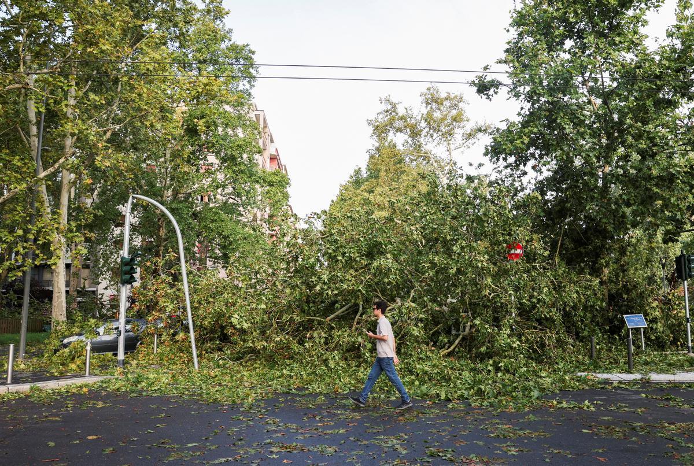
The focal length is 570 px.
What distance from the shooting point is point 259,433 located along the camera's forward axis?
301 inches

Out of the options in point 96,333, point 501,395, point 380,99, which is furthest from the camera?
point 380,99

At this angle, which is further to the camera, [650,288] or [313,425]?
[650,288]

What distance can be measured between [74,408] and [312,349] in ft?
18.5

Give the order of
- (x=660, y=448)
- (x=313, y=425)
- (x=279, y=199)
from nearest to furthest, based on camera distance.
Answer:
1. (x=660, y=448)
2. (x=313, y=425)
3. (x=279, y=199)

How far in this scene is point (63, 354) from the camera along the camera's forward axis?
1652 cm

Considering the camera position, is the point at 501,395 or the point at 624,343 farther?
the point at 624,343

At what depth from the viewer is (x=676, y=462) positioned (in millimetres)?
6004

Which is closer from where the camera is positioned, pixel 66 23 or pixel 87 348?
pixel 87 348

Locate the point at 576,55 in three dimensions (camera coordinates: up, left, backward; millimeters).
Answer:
(5581, -7196, -17750)

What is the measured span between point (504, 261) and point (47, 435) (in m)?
11.4

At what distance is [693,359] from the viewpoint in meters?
15.2

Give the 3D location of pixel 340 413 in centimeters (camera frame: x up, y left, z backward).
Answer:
(-295, 10, -927)

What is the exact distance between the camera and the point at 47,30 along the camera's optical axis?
65.3 ft

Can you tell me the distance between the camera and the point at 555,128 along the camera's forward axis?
1712cm

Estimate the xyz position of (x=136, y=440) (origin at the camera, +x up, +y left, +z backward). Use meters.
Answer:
(-2.69, 2.73, -7.34)

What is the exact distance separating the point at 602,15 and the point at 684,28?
2638mm

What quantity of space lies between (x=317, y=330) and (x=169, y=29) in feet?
59.0

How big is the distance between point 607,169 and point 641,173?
205 cm

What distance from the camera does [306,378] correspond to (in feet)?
43.2

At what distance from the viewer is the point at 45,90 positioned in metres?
19.7

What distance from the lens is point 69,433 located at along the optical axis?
7.89m

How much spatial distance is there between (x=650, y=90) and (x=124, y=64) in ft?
58.3
